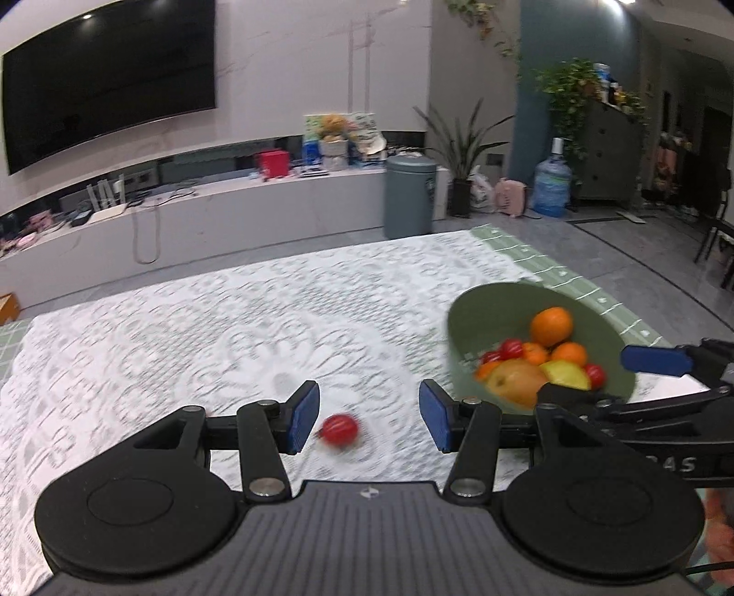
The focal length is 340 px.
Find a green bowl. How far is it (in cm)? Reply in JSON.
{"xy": [496, 312], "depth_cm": 36.9}
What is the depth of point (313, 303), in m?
0.469
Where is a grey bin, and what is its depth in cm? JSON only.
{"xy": [408, 196], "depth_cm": 154.0}
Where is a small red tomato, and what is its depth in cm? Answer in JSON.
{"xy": [339, 428], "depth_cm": 27.2}
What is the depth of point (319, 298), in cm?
48.2
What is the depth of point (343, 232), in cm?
174.3
